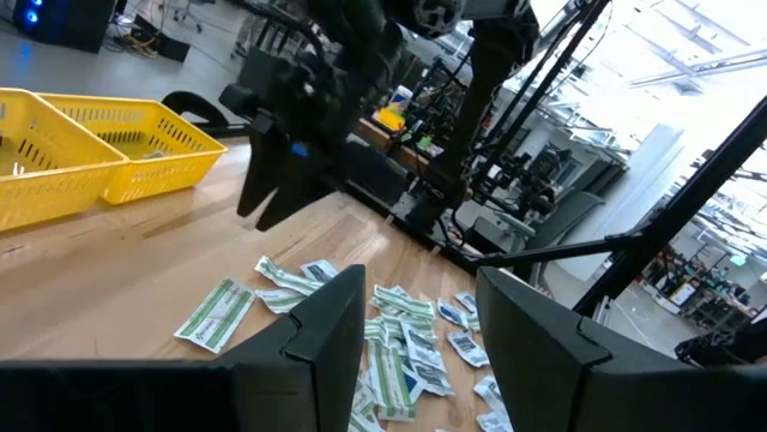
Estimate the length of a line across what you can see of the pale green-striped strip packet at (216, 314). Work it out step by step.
Real size ≈ 3.3 cm
Endpoints: (202, 305), (235, 327)
Size in the image = √((235 - 202)² + (327 - 305)²) = 40 px
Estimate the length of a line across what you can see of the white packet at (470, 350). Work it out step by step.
Real size ≈ 5.3 cm
Endpoints: (453, 332), (483, 365)
Size in the image = √((483 - 453)² + (365 - 332)²) = 45 px
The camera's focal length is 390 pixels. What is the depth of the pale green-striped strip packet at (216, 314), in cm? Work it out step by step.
Distance from the camera = focal length × real size / size in the image = 390 × 3.3 / 40 = 32.2 cm
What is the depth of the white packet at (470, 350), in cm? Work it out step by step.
Distance from the camera = focal length × real size / size in the image = 390 × 5.3 / 45 = 45.9 cm
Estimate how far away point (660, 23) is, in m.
3.653
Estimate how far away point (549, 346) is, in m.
0.067
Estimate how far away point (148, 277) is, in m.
0.312
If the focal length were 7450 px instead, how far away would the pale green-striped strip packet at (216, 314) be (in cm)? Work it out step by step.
Distance from the camera = focal length × real size / size in the image = 7450 × 3.3 / 40 = 614.6 cm
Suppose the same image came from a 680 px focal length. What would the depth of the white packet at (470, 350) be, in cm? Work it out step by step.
Distance from the camera = focal length × real size / size in the image = 680 × 5.3 / 45 = 80.1 cm
